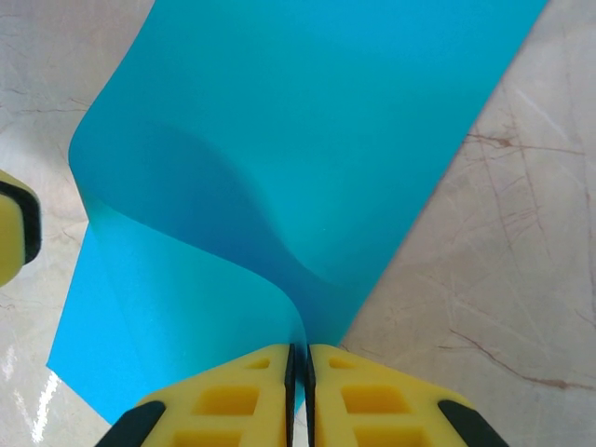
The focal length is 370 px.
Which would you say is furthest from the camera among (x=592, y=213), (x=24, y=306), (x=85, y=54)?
(x=24, y=306)

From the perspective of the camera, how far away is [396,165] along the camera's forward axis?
0.281 feet

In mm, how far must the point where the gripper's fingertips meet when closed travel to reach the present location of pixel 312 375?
19

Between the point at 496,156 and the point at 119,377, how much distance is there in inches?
5.45

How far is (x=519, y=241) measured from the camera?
7.9 centimetres

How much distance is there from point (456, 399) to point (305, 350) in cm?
4.4

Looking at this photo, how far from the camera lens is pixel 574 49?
72mm

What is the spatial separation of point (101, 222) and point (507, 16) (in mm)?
127

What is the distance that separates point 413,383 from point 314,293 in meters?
0.035

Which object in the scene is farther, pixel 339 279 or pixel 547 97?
pixel 339 279

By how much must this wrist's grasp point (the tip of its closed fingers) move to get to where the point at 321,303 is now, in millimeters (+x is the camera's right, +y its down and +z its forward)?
(6, -14, 4)

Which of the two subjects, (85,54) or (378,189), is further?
(85,54)

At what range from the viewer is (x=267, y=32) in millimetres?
93

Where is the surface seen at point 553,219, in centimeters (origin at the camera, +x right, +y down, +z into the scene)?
(5.5, -0.1, 7.6)

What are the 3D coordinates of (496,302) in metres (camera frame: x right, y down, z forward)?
(0.046, 0.017, 0.082)

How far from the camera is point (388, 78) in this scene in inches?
3.29

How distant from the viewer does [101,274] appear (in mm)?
129

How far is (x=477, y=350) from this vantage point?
0.085 metres

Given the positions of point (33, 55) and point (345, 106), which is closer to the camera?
point (345, 106)

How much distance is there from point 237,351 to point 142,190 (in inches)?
2.29

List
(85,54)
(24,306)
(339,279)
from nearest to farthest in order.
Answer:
(339,279), (85,54), (24,306)

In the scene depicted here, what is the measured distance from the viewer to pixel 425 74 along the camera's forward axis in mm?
81

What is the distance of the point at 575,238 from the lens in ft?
0.246

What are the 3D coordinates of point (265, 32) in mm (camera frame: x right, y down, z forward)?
(-7, -50, 94)

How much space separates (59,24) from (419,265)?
139 mm

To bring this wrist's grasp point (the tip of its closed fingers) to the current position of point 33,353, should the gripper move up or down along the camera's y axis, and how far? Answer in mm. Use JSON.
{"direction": "down", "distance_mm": 18}

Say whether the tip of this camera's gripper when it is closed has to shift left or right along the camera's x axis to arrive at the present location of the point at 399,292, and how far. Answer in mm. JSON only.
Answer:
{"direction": "right", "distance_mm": 25}
